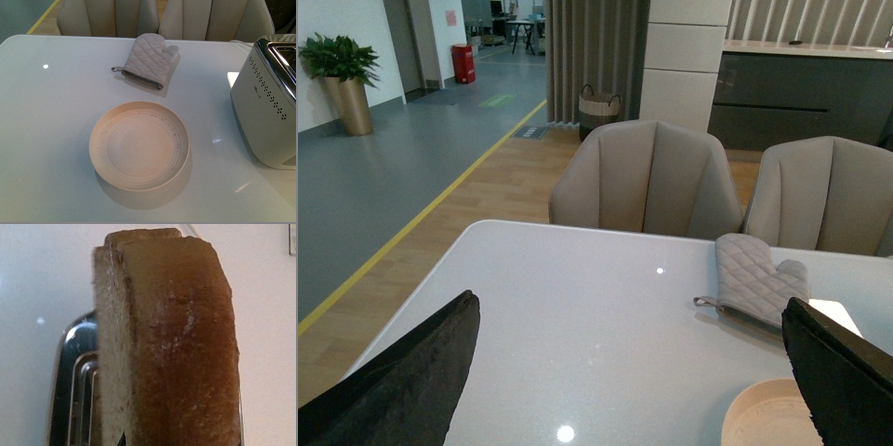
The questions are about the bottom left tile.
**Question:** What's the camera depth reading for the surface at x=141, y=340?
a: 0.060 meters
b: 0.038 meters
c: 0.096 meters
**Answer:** a

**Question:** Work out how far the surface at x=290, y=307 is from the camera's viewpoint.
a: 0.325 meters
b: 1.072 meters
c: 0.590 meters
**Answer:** c

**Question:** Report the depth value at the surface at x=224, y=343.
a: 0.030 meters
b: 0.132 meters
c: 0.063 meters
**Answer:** c

